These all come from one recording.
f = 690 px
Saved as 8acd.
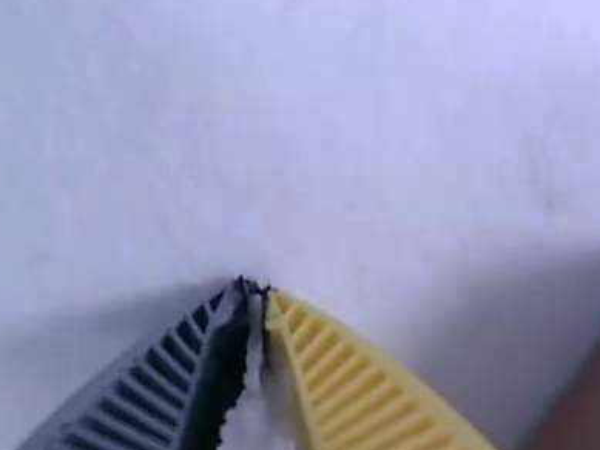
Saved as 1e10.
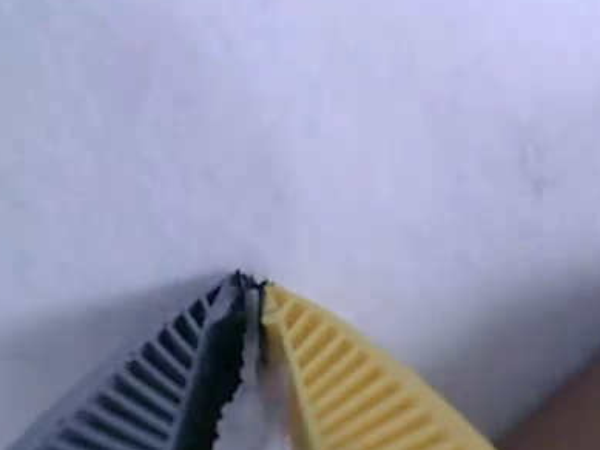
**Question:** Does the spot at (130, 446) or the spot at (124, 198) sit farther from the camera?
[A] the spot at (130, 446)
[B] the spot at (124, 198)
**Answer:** B

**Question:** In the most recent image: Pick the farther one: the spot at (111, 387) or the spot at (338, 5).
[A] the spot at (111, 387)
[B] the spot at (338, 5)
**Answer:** B

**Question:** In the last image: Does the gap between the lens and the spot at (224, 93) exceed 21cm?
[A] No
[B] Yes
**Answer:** A

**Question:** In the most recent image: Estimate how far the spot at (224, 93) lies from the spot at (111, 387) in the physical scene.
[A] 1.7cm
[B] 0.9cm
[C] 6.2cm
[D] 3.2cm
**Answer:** C

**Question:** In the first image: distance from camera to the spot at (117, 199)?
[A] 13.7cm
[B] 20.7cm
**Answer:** A

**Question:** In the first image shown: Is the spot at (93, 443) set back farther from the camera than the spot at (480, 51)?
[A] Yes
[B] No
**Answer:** B

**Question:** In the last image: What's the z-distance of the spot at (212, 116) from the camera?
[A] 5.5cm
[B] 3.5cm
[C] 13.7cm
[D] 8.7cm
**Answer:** C

